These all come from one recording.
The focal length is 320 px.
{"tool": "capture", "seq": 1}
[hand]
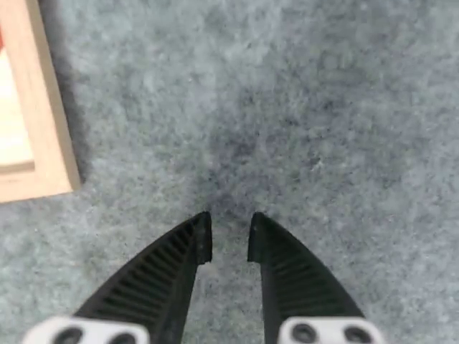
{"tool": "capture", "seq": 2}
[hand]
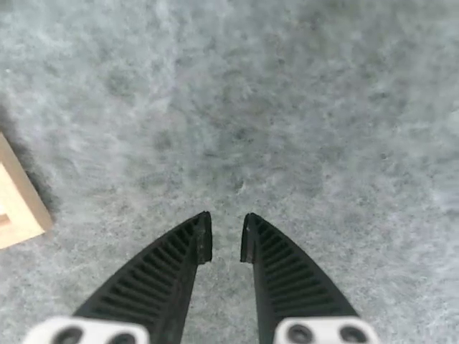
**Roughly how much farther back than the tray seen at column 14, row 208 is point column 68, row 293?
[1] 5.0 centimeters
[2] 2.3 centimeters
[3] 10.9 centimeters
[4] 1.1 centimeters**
2

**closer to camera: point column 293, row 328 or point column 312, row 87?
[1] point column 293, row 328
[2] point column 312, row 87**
1

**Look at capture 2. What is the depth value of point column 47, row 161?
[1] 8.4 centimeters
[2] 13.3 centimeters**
2

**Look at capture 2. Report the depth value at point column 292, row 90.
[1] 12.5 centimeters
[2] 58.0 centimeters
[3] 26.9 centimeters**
1

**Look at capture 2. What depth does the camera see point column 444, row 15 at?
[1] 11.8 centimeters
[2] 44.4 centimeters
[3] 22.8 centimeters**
1

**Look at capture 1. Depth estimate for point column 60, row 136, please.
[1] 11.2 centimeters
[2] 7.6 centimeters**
1

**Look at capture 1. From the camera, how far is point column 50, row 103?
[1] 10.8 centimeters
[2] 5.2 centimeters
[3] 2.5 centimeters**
1

